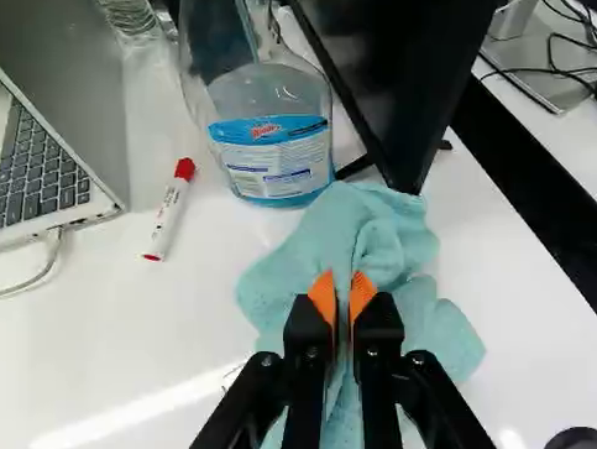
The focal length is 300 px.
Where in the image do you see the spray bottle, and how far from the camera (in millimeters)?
[263,113], 224 millimeters

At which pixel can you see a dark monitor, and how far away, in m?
(401,26), 0.177 m

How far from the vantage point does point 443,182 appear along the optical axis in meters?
0.320

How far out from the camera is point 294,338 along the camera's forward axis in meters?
0.125

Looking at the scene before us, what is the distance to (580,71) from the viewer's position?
35.6 centimetres

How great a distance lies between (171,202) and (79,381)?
0.173m

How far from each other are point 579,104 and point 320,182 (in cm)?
37.4

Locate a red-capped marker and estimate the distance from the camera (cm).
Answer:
[172, 209], 32.8 cm

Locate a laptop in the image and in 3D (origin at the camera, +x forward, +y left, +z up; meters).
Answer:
[42, 155], at (0.383, 0.289, 0.079)

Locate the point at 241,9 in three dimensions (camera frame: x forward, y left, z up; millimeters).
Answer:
(178, 31, 122)

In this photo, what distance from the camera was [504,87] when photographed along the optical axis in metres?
0.373

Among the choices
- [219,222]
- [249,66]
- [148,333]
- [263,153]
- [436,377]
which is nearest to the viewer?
[436,377]

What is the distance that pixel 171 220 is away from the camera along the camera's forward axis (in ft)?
1.065

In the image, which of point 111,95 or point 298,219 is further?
point 111,95

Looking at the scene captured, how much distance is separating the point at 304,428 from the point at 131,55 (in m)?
0.572

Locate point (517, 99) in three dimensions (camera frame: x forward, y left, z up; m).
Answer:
(0.360, -0.293, 0.169)

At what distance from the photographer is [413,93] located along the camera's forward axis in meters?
0.187

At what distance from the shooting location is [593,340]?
0.728 ft

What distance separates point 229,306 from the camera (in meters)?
0.283

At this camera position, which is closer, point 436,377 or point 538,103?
point 436,377

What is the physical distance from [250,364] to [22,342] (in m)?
0.278

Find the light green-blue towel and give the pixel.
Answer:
(364, 230)
